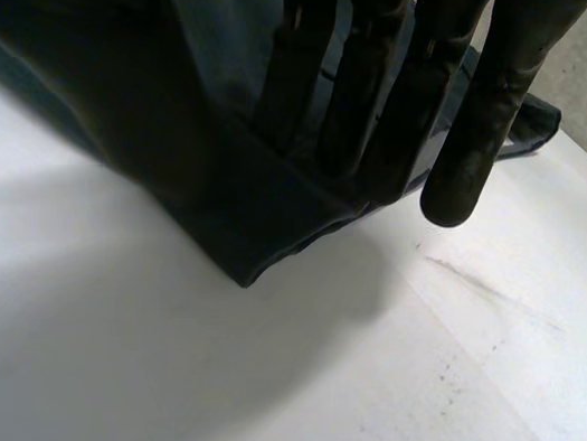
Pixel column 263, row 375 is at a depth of 11.2 cm.
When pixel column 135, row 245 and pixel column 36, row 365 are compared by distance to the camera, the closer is pixel column 36, row 365.
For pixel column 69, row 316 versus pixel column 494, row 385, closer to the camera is pixel column 69, row 316.
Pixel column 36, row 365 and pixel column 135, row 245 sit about 3.8 cm from each other.
